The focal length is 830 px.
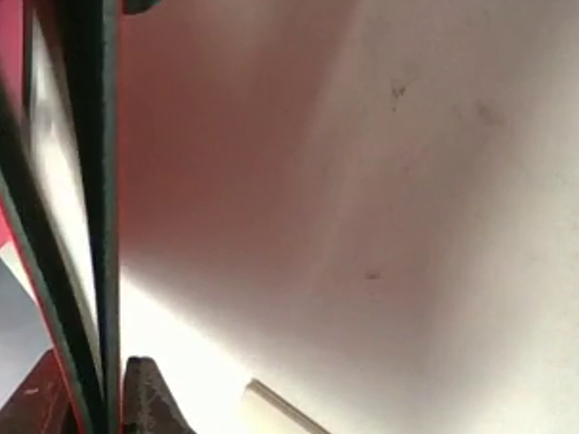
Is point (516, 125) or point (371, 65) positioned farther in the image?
point (371, 65)

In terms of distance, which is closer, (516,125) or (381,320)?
(516,125)

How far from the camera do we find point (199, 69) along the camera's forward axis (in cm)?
34.5

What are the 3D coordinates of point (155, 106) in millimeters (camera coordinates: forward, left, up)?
(373, 61, 50)

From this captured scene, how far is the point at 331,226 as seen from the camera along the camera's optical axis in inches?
12.75

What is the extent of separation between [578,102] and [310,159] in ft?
0.337

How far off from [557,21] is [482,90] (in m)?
0.030

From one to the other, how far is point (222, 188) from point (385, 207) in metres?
0.085

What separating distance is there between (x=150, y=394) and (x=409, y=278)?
20.1 cm

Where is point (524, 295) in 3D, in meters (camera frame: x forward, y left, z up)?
(0.277, -0.073, -0.025)

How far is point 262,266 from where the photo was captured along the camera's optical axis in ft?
1.174

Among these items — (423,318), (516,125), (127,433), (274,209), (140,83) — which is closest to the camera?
(127,433)

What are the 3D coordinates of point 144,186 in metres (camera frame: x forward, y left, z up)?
(0.401, 0.071, 0.015)

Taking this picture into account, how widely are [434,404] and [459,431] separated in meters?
0.013

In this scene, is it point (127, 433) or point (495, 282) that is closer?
point (127, 433)

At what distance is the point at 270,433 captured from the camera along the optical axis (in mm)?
387

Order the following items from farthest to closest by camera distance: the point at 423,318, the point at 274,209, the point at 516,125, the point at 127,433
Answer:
1. the point at 274,209
2. the point at 423,318
3. the point at 516,125
4. the point at 127,433

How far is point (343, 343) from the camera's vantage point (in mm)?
340

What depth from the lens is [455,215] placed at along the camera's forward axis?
0.285 meters

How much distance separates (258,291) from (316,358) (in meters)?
0.039

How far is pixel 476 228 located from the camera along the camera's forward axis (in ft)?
0.919

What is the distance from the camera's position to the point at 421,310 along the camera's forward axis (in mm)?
307

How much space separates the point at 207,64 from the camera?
13.42 inches
